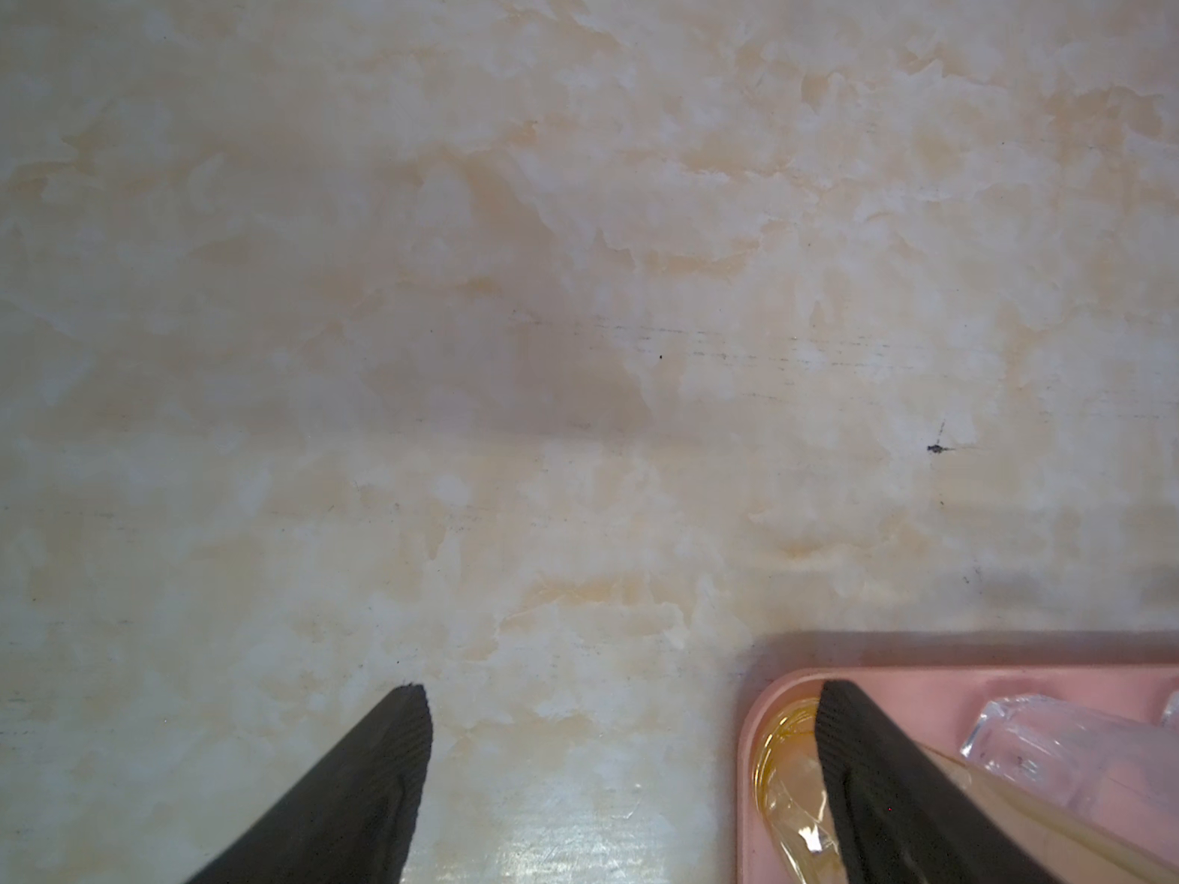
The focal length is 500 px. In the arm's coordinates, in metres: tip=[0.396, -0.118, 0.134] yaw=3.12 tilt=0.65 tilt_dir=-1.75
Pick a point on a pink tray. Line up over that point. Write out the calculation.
Pink tray: at (933, 699)
Spot straight below the gripper: (579, 612)
Offset right in the picture ~ 0.158 m
Offset up in the picture ~ -0.039 m
Picture right, in the arm's axes = (cos(yaw), sin(yaw)) = (cos(3.12), sin(3.12)) = (-1.000, 0.022)
Picture up, in the arm's axes = (-sin(yaw), cos(yaw)) = (-0.022, -1.000)
Move = offset right * picture right + offset up * picture up = 0.158 * (-1.000, 0.022) + (-0.039) * (-0.022, -1.000) = (-0.157, 0.042) m
New position = tip + move = (0.396, -0.118) + (-0.157, 0.042) = (0.239, -0.076) m
Distance to move = sqrt((-0.157)**2 + 0.042**2) = 0.163 m
Lined up to begin with (within 0.02 m)? 0.163 >= 0.02, so no
